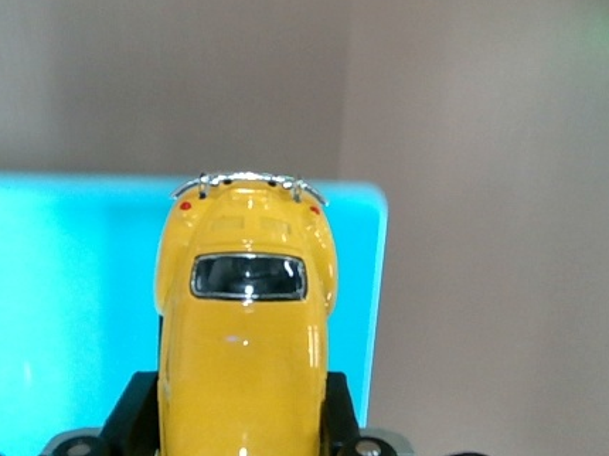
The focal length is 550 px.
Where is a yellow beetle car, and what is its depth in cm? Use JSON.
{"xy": [247, 259], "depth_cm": 12.5}
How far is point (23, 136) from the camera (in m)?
0.29
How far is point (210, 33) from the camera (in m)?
0.32
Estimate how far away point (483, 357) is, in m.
0.43
